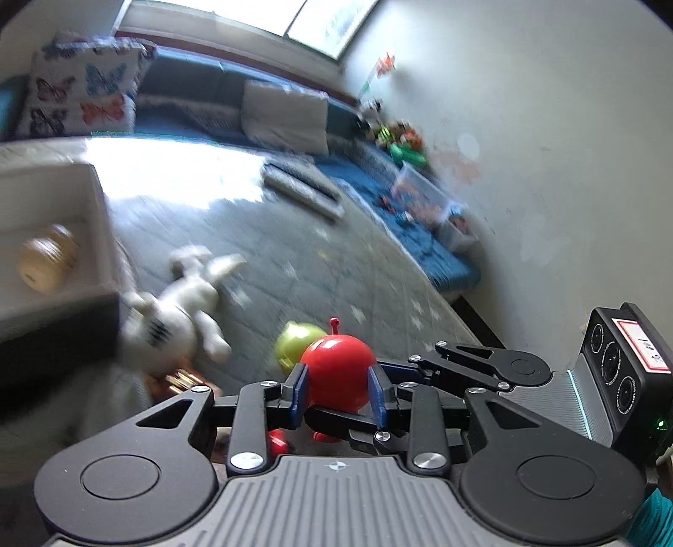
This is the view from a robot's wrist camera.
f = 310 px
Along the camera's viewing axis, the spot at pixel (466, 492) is 4.8 cm out.
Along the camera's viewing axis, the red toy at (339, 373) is 16.3 cm out.
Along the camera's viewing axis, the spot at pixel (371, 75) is 216.1 cm out.
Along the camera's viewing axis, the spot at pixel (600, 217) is 127.6 cm out.
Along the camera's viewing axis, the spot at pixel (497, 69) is 150.8 cm out.
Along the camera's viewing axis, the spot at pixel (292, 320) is 31.5 cm out.
